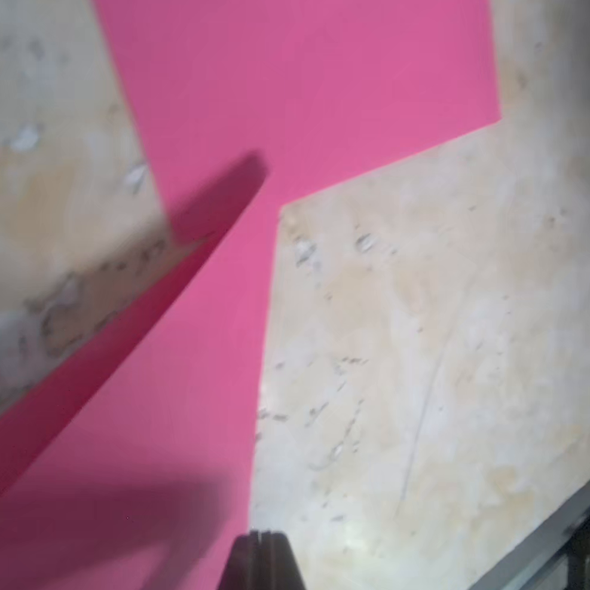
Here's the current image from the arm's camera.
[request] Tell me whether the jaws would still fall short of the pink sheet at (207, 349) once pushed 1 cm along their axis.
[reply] yes
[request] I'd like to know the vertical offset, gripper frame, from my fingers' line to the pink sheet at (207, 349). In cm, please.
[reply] up by 3.6
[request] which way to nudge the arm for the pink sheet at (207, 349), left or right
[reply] left
